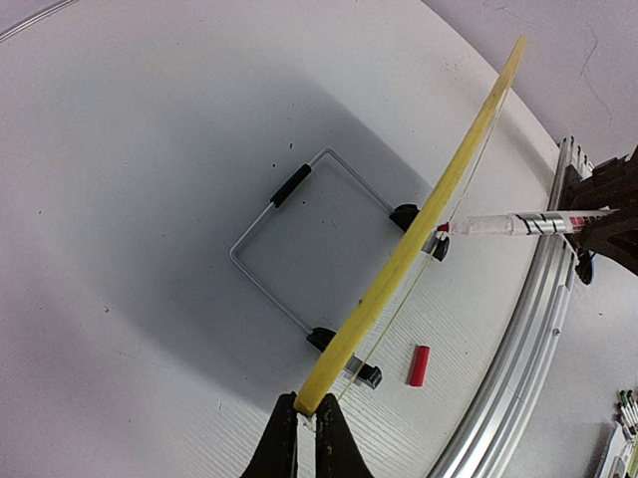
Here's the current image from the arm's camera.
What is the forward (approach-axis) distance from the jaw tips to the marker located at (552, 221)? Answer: approximately 49 mm
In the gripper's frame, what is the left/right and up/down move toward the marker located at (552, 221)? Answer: right 104 mm / up 39 mm
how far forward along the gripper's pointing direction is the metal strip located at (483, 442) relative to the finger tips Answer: approximately 104 mm
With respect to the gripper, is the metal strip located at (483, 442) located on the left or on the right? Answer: right
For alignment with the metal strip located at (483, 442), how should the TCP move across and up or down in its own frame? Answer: right 193 mm / down 251 mm
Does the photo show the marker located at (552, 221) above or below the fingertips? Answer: above
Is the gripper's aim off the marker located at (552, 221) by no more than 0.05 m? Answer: no
